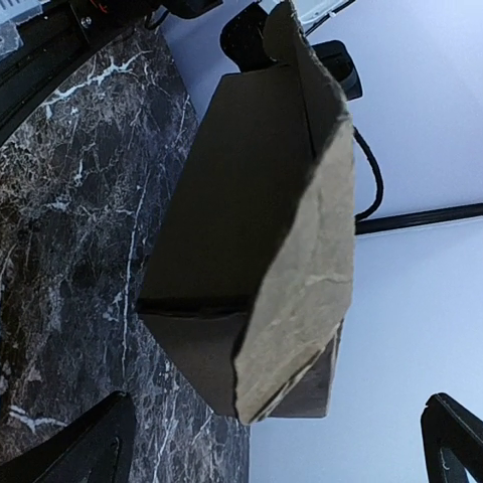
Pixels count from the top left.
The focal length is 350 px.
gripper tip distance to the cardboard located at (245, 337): 5.8 centimetres
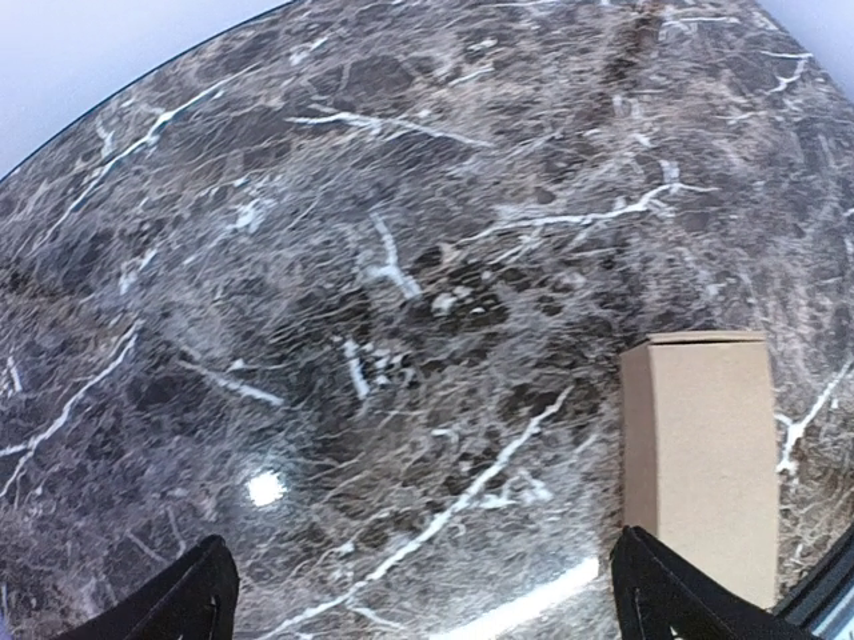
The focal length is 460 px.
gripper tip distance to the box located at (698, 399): 20.4 centimetres
